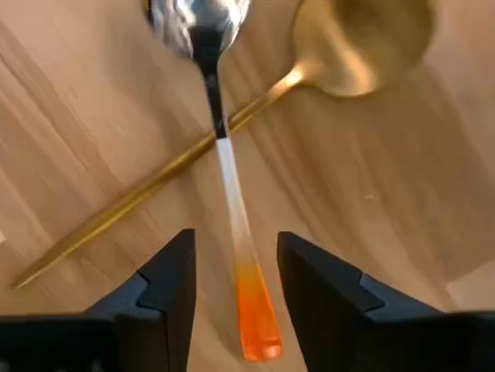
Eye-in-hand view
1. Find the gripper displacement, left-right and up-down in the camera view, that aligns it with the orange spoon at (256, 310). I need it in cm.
0.6 cm to the right, then 3.3 cm down.
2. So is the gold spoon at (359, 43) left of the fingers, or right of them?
Right.
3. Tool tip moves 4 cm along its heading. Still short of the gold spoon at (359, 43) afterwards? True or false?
False.
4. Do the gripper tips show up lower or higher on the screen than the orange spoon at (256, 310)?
Higher.
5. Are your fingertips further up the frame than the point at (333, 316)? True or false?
True.
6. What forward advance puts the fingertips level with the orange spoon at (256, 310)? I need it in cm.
0.6 cm.
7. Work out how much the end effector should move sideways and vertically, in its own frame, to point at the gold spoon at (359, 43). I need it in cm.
3.6 cm to the right, then 6.1 cm up.
